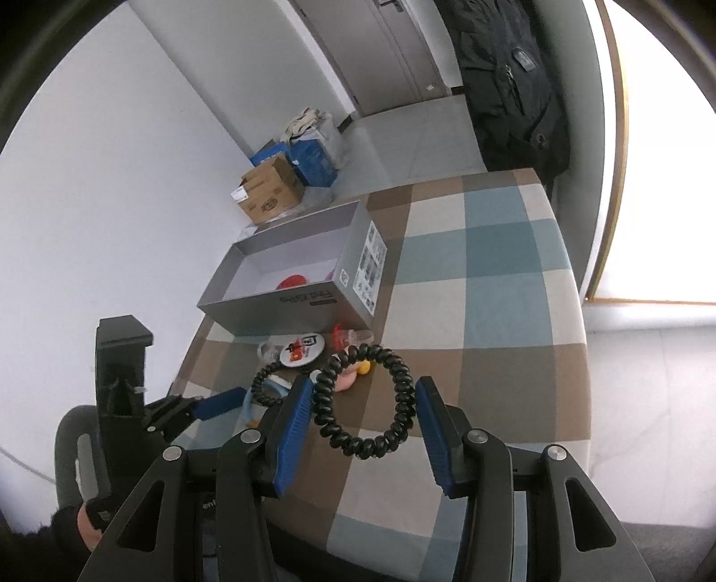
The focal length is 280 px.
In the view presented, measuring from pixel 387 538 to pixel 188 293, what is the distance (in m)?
1.15

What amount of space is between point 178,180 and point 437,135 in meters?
1.35

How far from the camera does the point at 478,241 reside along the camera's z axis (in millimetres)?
223

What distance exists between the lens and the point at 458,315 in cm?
19.3

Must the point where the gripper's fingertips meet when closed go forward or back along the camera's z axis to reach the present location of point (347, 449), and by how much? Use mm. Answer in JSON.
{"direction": "back", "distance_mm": 25}

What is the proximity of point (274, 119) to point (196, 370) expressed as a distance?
166.4cm

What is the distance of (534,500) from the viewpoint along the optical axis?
0.06 m

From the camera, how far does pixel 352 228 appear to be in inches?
8.17

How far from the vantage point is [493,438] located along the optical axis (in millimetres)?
72

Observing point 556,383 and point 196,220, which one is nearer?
point 556,383

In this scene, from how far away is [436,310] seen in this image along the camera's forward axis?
0.671 ft

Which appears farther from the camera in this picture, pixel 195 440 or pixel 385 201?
pixel 385 201

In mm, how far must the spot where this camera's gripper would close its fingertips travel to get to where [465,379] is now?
73

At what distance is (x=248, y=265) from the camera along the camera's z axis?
0.32 metres

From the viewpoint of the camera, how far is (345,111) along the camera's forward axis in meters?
2.02

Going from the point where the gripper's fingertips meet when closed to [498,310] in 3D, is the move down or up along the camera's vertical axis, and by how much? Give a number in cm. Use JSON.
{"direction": "up", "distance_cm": 3.8}

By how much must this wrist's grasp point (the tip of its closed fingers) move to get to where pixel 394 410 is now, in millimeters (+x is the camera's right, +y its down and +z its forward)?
(18, 29, 45)

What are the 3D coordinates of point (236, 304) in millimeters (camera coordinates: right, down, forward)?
(-116, -7, 230)

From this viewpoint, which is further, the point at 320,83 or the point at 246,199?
the point at 320,83

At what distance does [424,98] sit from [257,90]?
4.566ft

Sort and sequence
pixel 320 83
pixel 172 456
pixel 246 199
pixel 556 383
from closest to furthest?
1. pixel 172 456
2. pixel 556 383
3. pixel 246 199
4. pixel 320 83

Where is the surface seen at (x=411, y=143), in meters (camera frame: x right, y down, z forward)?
(0.267, -0.957, 1.349)

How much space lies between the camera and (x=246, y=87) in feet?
3.59

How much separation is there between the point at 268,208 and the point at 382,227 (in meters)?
1.01

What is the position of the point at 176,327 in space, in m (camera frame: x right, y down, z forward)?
(-0.764, 0.065, 0.929)

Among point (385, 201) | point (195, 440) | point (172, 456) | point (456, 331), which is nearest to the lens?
point (172, 456)

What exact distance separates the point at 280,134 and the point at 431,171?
3.235 ft
